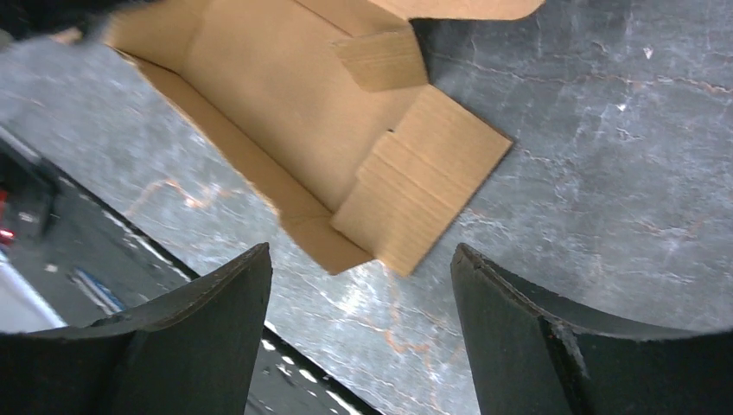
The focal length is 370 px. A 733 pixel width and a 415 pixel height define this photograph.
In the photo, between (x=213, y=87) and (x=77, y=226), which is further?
(x=77, y=226)

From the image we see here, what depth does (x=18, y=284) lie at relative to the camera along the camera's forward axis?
36.8cm

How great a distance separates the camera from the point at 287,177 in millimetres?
223

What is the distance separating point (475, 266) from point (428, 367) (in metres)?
0.104

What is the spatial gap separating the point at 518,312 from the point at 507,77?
13.5cm

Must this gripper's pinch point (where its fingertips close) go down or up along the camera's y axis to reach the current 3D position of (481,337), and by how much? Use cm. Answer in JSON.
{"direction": "down", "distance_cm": 2.2}

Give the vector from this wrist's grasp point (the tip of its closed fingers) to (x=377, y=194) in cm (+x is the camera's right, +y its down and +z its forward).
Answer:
(0.8, -2.5, 4.9)

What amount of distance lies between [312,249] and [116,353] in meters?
0.118

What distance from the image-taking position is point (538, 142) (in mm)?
176

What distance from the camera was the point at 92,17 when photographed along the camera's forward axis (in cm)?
20.9

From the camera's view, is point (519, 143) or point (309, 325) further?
point (309, 325)

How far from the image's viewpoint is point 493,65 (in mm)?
184

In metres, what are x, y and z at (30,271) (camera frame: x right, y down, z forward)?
(-0.323, 0.060, 0.358)

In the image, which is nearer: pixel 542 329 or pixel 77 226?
pixel 542 329

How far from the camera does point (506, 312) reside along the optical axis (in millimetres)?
91

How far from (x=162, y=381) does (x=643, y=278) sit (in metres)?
0.181

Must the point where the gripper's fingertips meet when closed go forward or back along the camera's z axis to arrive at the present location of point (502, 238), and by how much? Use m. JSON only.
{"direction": "forward", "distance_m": 0.033}

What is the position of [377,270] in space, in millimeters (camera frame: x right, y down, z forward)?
(7, 34, 210)

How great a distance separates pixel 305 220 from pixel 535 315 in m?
0.131

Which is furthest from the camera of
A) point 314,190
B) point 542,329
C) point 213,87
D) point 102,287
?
point 102,287

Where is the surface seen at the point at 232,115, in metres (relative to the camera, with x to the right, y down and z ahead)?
(-0.089, -0.063, 0.251)

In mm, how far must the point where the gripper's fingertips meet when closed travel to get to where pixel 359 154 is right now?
78

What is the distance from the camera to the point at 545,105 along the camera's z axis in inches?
6.87

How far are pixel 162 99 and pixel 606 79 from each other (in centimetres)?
29.2

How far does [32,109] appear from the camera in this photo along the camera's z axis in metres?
0.366

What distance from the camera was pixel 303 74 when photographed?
0.228 meters

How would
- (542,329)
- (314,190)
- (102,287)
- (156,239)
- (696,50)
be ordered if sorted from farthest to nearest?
1. (102,287)
2. (156,239)
3. (314,190)
4. (696,50)
5. (542,329)
